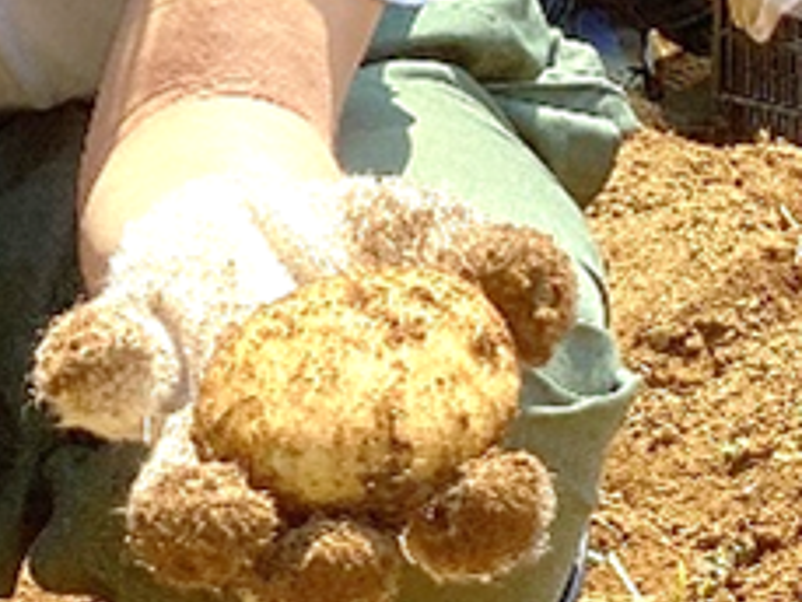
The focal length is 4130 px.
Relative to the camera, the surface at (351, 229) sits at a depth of 1.26 meters.
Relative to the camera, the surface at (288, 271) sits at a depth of 1.27 meters.
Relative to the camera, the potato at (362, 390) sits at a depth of 1.18 meters.
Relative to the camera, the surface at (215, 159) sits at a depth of 1.36 meters.
